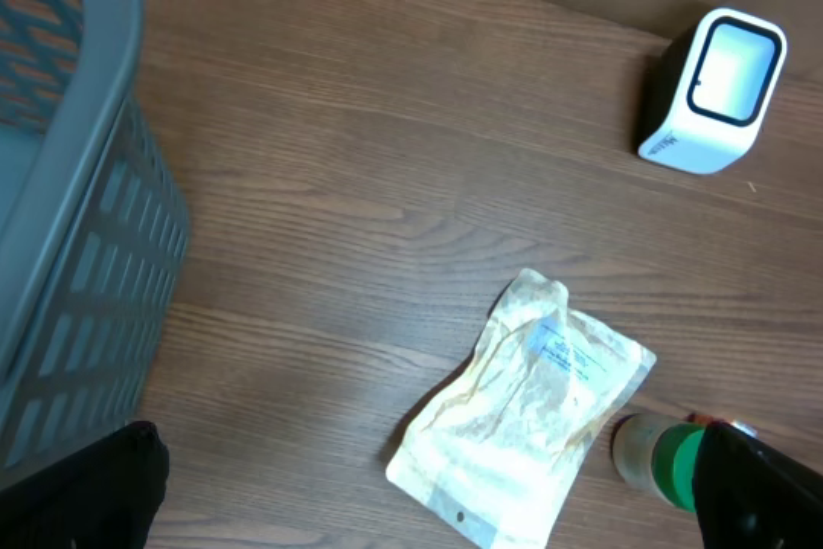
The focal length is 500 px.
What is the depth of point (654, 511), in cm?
45.1
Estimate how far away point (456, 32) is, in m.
0.489
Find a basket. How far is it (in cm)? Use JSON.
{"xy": [55, 214], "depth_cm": 15.7}
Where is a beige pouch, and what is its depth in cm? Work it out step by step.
Pixel: (499, 439)
Endpoints: (462, 374), (583, 460)
Size in pixels = √((583 - 462)² + (460 - 374)²) = 148 px
Actual size ≈ 12.3 cm
Depth = focal length × actual size / size in pixels = 500 × 12.3 / 148 = 41.6 cm
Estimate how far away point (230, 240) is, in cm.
43.0
